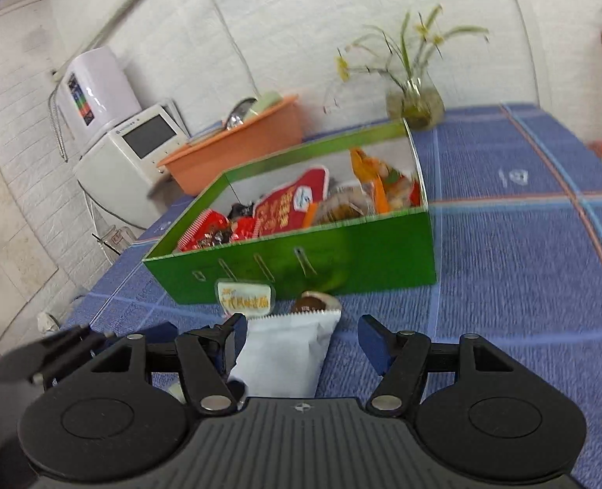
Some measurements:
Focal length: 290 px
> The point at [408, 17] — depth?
0.427 meters
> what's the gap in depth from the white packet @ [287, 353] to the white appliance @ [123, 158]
0.484 meters
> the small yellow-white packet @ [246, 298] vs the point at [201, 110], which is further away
The point at [201, 110]
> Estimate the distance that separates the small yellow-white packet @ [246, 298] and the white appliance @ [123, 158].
0.676 meters
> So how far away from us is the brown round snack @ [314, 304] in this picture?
0.220 meters
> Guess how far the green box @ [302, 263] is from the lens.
0.216 meters
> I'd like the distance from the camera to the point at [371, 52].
0.513 meters
